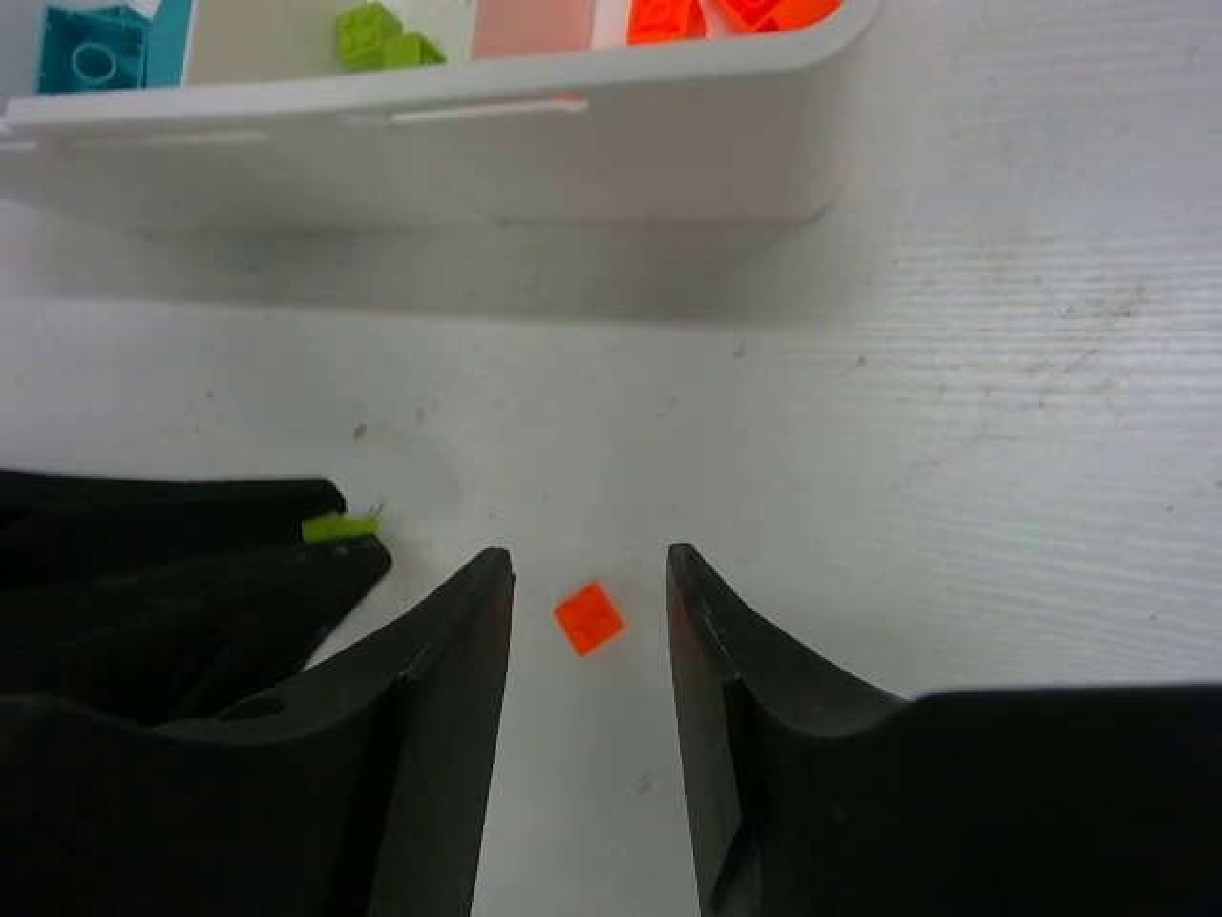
If you removed whichever of the green lego at <367, 27> or the small orange lego at <587, 616> is further left in the image, which would remain?
Answer:
The small orange lego
Trimming the picture from its left side, which would disappear sooner: the small orange lego at <587, 616> or the green lego at <367, 27>?
Answer:
The green lego
